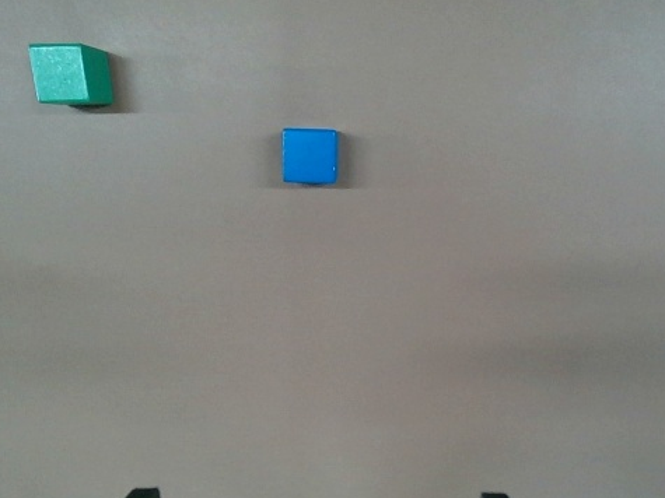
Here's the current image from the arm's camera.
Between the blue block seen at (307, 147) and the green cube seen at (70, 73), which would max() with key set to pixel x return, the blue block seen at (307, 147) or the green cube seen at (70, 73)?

the blue block

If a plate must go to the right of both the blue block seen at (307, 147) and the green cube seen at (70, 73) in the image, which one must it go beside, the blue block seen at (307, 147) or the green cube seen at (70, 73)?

the blue block

